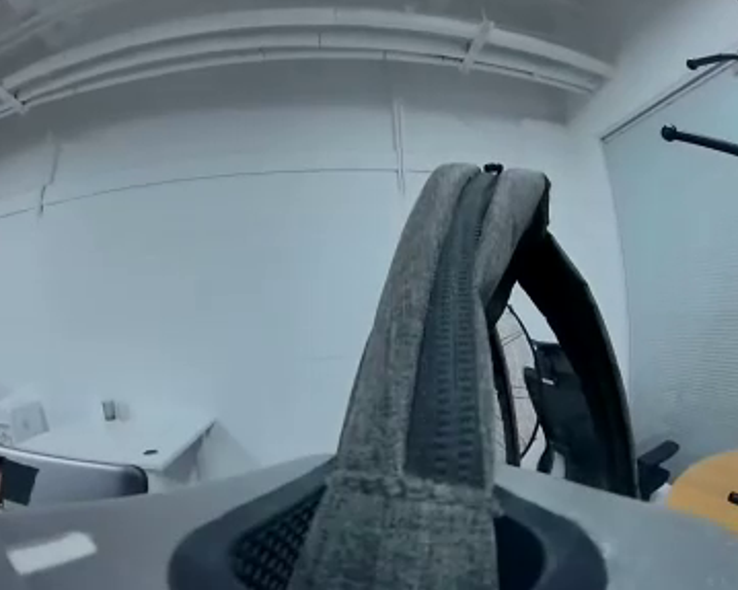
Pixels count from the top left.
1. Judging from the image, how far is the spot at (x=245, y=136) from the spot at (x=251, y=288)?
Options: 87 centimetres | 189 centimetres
87 centimetres
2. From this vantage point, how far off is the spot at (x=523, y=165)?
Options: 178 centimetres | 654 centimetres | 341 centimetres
178 centimetres
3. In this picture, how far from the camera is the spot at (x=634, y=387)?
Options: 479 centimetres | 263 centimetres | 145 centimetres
145 centimetres
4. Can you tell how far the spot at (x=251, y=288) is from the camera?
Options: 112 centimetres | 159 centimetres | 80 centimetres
159 centimetres
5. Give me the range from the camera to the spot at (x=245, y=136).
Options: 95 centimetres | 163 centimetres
163 centimetres
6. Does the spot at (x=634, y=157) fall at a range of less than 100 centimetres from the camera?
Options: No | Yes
No
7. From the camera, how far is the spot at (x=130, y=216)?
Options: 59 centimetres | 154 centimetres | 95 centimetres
154 centimetres
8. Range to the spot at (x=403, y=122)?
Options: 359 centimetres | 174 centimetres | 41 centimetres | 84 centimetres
174 centimetres
